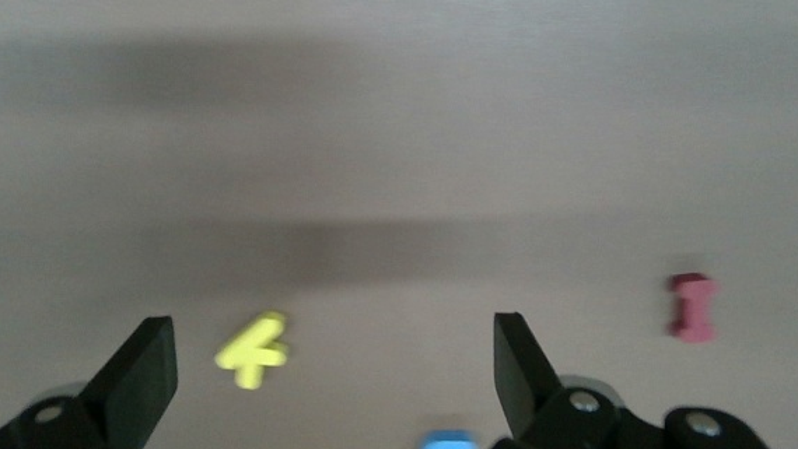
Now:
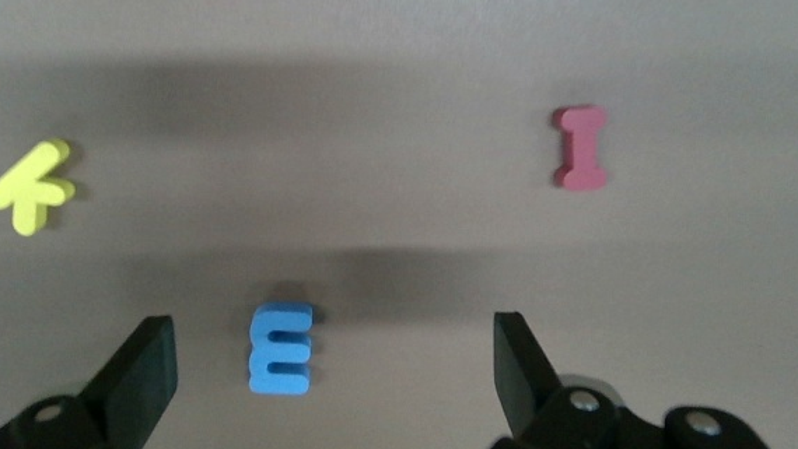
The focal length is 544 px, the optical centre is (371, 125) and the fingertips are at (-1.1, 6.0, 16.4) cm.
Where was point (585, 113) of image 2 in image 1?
[700, 285]
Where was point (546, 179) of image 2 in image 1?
[662, 331]
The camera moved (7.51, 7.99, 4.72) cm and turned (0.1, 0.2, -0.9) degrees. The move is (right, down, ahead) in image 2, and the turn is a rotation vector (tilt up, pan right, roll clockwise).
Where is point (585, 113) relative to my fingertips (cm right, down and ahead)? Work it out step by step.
Same point in image 1: (700, 285)
Lens distortion: small
Corrected for the turn = (700, 285) rotated by (-0.1, -0.2, 0.9) degrees = (695, 291)
Parallax in y = 291 − 113 = 178 px
Pixels from centre = 291 − 125 = 166 px
Depth = (focal length × move down − pixels from centre × move ahead) / parallax = (544 × 7.99 − 166 × 4.72) / 178 = (4346.56 − 783.52) / 178 = 3563.04 / 178 = 20.0 cm
Right of the camera = (x − centre x) × depth / focal length = (585 − 371) × 20.0 / 544 = 7.9 cm
Down from the camera = (y − centre y) × depth / focal length = (113 − 125) × 20.0 / 544 = -0.4 cm
From the fingertips = (right, down, depth) − fingertips = (7.9, -0.4, 20.0) − (-1.1, 6.0, 16.4) = (9.0, -6.4, 3.6) cm
Between the fingers? no
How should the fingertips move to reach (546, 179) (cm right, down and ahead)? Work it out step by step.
Same point in image 1: (662, 331)
Lens distortion: small
Corrected for the turn = (662, 331) rotated by (-0.1, -0.2, 0.9) degrees = (656, 336)
Parallax in y = 336 − 179 = 157 px
Pixels from centre = 336 − 125 = 211 px
Depth = (focal length × move down − pixels from centre × move ahead) / parallax = (544 × 7.99 − 211 × 4.72) / 157 = (4346.56 − 995.92) / 157 = 3350.64 / 157 = 21.3 cm
Right of the camera = (x − centre x) × depth / focal length = (546 − 371) × 21.3 / 544 = 6.9 cm
Down from the camera = (y − centre y) × depth / focal length = (179 − 125) × 21.3 / 544 = 2.1 cm
From the fingertips = (right, down, depth) − fingertips = (6.9, 2.1, 21.3) − (-1.1, 6.0, 16.4) = (8.0, -3.9, 4.9) cm
Between the fingers? no
